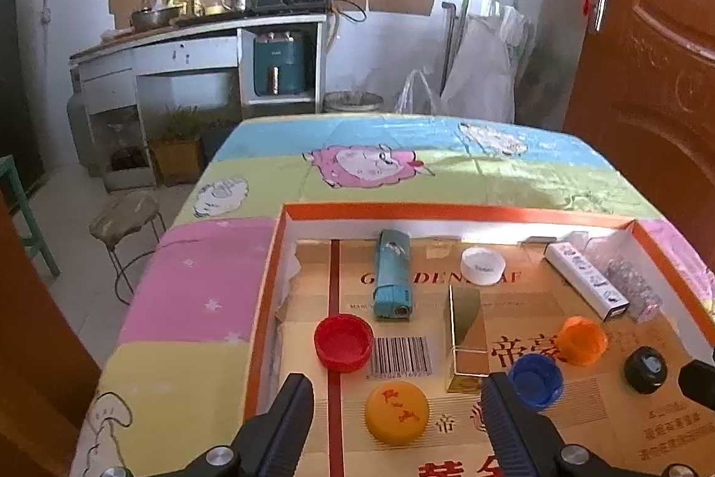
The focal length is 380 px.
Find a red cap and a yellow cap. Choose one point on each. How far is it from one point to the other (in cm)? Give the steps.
Red cap: pixel (342, 342), depth ~ 19.3 cm
Yellow cap: pixel (397, 415), depth ~ 16.4 cm
Gap across the image ~ 4.1 cm
Depth gap = 19.3 - 16.4 = 2.9 cm
Straight-line distance = sqrt(gap across the image**2 + depth gap**2) = sqrt(4.1**2 + 2.9**2) = 5.0 cm
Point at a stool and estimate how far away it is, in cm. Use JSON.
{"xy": [125, 220], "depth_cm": 89.7}
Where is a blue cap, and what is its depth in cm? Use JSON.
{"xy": [537, 381], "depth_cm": 18.6}
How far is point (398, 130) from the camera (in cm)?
46.7
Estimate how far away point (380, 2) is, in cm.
152.2
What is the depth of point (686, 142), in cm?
54.3
